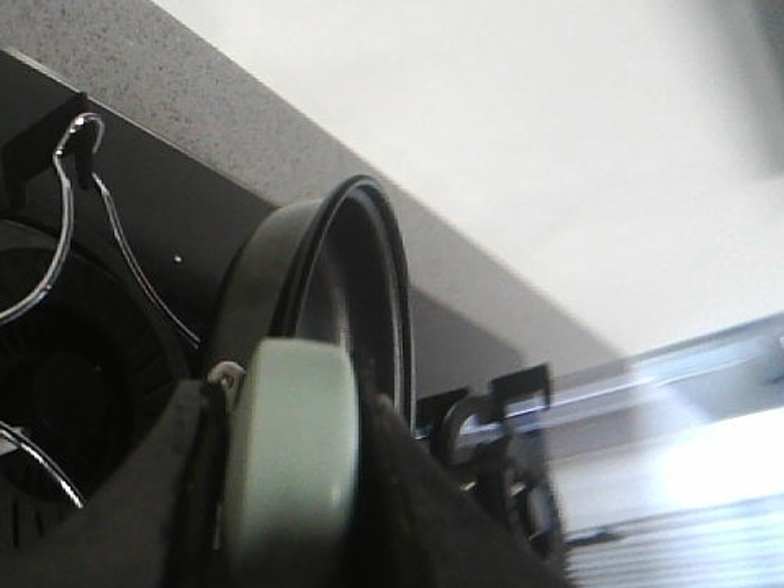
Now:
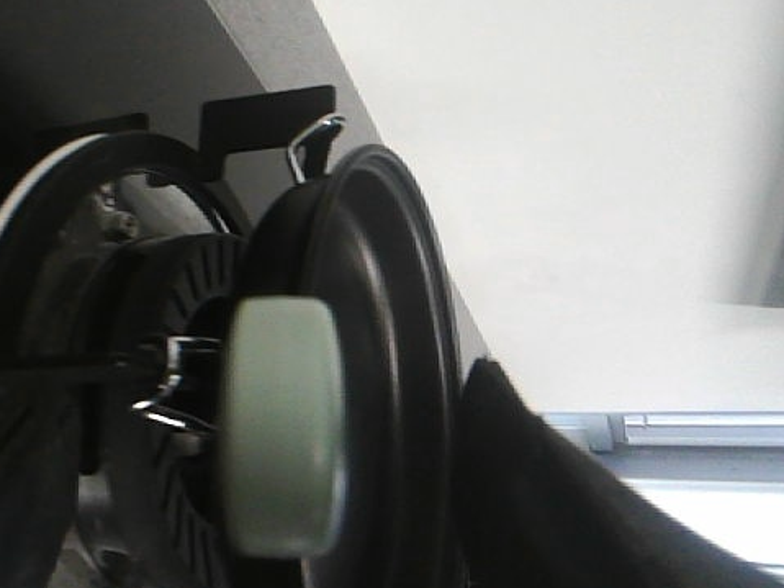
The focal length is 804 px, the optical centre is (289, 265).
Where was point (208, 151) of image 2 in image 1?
[9, 184]
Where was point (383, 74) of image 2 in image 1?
[283, 66]
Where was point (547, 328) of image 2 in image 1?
[600, 259]
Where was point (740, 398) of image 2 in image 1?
out of view
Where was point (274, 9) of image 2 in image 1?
[125, 42]
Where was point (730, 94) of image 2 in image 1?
out of view
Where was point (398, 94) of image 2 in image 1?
[307, 79]
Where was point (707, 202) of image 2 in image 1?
[673, 82]
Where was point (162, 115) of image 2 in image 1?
out of view
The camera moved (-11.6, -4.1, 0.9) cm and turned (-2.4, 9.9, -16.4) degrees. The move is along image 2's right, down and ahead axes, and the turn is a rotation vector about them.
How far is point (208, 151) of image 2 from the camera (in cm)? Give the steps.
In image 1: (9, 184)
Lens distortion: small
With the camera's turn undone = (9, 184) rotated by (2.4, -9.9, 16.4) degrees = (-116, 39)
Shift in x = -116 − 208 = -324 px
Pixels from centre = -116 − 289 = -405 px
Depth = (focal length × move right − pixels from centre × move ahead) ÷ shift = (804 × (-11.6) − (-405) × 0.9) ÷ (-324) = (-9326.4 − (-364.5)) ÷ (-324) = -8961.9 ÷ (-324) = 27.7 cm
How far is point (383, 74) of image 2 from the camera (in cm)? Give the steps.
In image 1: (283, 66)
Lens distortion: small
With the camera's turn undone = (283, 66) rotated by (2.4, -9.9, 16.4) degrees = (207, 15)
Shift in x = 207 − 383 = -176 px
Pixels from centre = 207 − 289 = -82 px
Depth = (focal length × move right − pixels from centre × move ahead) ÷ shift = (804 × (-11.6) − (-82) × 0.9) ÷ (-176) = (-9326.4 − (-73.8)) ÷ (-176) = -9252.6 ÷ (-176) = 52.6 cm
